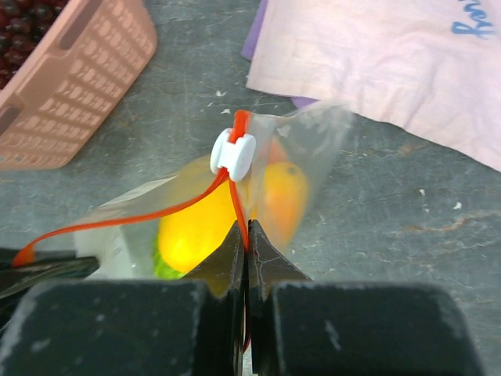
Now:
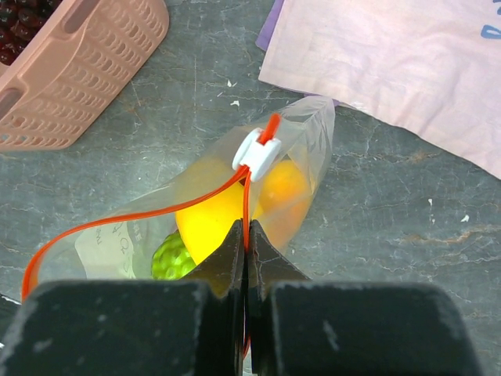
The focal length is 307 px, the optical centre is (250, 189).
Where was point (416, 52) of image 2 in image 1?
[393, 51]
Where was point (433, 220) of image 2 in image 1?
[427, 210]
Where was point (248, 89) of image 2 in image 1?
[237, 97]
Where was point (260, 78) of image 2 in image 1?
[247, 86]
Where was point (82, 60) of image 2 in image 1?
[76, 77]
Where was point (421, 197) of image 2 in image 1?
[413, 188]
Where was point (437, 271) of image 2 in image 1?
[436, 260]
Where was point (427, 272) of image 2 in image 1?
[426, 262]
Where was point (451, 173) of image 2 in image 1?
[439, 163]
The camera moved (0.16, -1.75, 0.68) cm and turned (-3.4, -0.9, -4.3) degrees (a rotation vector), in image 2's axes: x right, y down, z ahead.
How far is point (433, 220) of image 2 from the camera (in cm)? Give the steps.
Same point in image 1: (427, 210)
Lens distortion: small
Without the rotation = (427, 210) rotated by (3.4, 0.9, 4.3) degrees = (431, 205)
Disparity in y = 205 − 220 = -15 px
Pixels from centre = 205 − 189 = 16 px
Depth = (focal length × move down − pixels from centre × move ahead) / disparity = (307 × (-1.75) − 16 × 0.68) / (-15) = (-537.25 − 10.88) / (-15) = -548.13 / (-15) = 36.5 cm
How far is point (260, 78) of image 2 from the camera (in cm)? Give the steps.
Same point in image 1: (247, 86)
Lens distortion: small
Without the rotation = (247, 86) rotated by (3.4, 0.9, 4.3) degrees = (260, 66)
Disparity in y = 66 − 78 = -12 px
Pixels from centre = 66 − 189 = -123 px
Depth = (focal length × move down − pixels from centre × move ahead) / disparity = (307 × (-1.75) − (-123) × 0.68) / (-12) = (-537.25 − (-83.64)) / (-12) = -453.61 / (-12) = 37.8 cm
